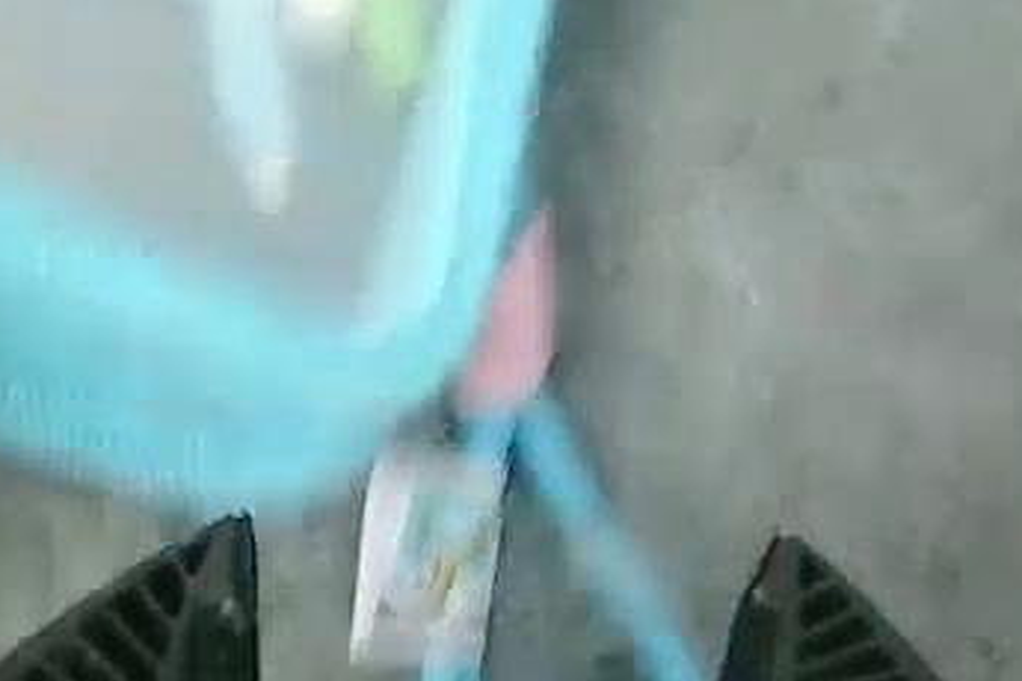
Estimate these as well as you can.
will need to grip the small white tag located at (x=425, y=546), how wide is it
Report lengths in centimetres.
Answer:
2.2 cm.
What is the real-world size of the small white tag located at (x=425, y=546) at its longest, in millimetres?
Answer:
36 mm.
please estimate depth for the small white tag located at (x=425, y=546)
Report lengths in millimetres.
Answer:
216 mm.
